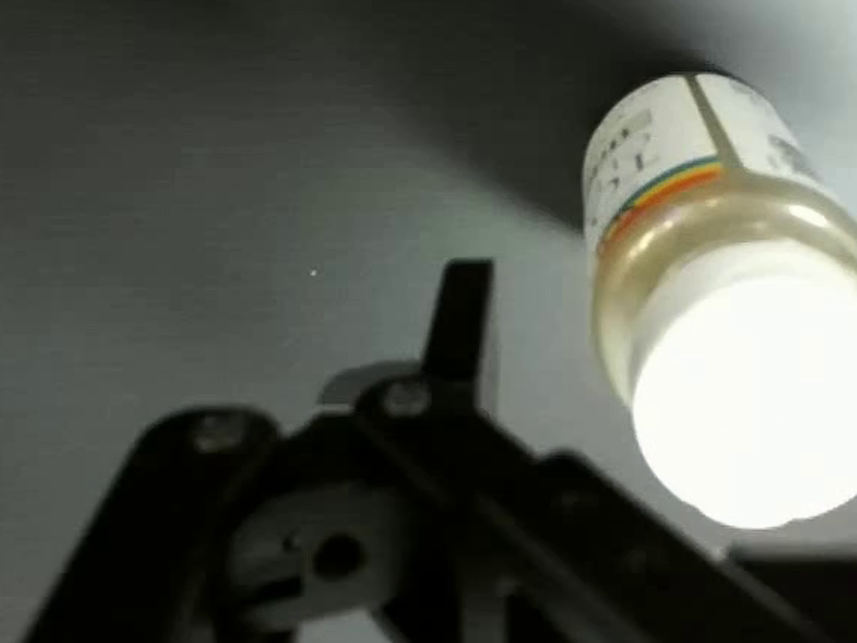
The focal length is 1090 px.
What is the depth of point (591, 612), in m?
0.081
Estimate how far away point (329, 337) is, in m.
0.275
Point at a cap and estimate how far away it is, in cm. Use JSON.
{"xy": [771, 404], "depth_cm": 16.0}
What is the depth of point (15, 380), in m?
0.278
